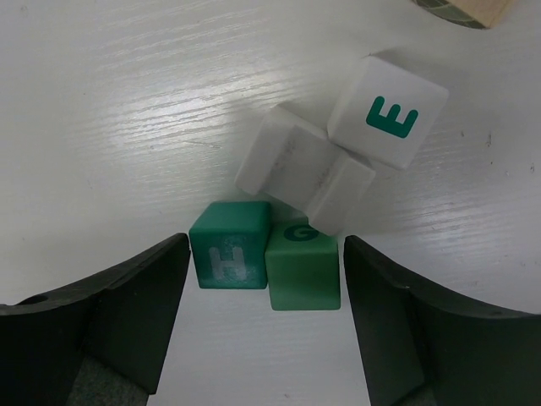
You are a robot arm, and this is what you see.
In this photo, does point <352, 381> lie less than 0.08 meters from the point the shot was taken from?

no

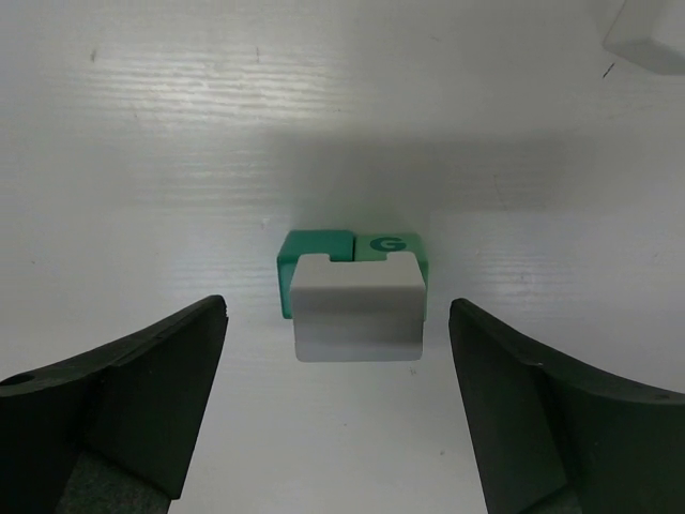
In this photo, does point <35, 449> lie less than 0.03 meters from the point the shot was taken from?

no

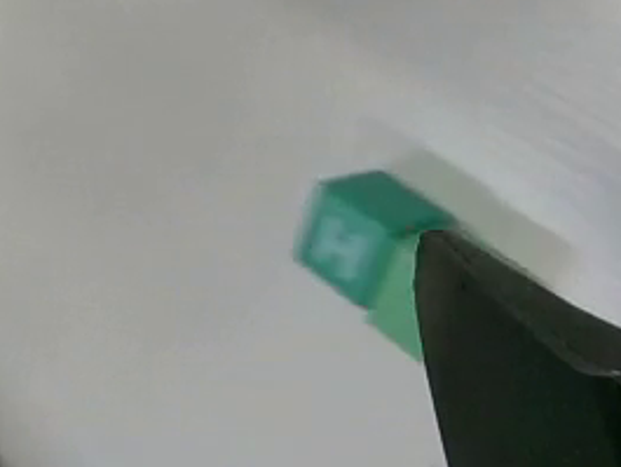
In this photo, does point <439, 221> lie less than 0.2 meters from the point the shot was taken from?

no

